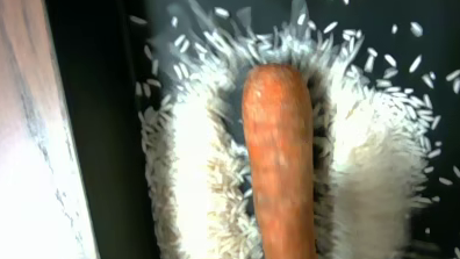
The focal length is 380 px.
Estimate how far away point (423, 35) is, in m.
0.16
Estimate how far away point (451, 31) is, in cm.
16.3
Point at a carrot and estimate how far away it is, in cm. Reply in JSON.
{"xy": [277, 105], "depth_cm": 14.5}
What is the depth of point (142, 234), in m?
0.17
